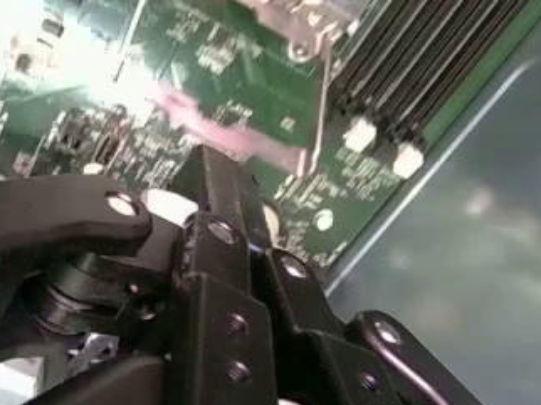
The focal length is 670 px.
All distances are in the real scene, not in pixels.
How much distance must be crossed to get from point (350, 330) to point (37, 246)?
0.196ft

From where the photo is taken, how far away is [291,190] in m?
0.26

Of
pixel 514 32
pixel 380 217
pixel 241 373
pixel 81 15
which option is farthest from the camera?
pixel 380 217

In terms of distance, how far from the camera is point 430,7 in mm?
229

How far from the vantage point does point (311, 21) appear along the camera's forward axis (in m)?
0.22

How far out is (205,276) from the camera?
0.324ft

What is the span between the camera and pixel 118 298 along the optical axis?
108 mm

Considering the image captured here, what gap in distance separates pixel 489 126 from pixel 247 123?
0.270 ft

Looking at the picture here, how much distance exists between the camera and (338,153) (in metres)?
0.26

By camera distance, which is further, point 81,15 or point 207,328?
point 81,15

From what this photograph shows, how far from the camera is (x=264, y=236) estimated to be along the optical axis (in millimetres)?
142

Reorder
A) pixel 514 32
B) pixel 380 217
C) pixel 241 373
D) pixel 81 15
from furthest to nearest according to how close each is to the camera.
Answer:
pixel 380 217
pixel 514 32
pixel 81 15
pixel 241 373

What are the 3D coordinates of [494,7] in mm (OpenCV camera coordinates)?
(73, -64, 233)

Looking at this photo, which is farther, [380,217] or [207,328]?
[380,217]

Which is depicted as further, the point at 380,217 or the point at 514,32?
the point at 380,217

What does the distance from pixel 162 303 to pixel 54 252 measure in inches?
0.89

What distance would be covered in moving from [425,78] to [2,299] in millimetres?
183

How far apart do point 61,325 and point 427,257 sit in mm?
158

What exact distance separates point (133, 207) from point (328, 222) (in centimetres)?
16.0

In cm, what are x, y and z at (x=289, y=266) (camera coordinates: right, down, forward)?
(0.4, 1.3, 13.4)

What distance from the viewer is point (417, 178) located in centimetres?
26.0

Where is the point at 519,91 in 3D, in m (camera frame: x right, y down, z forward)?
(0.081, -0.036, 0.235)

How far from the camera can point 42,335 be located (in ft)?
0.34
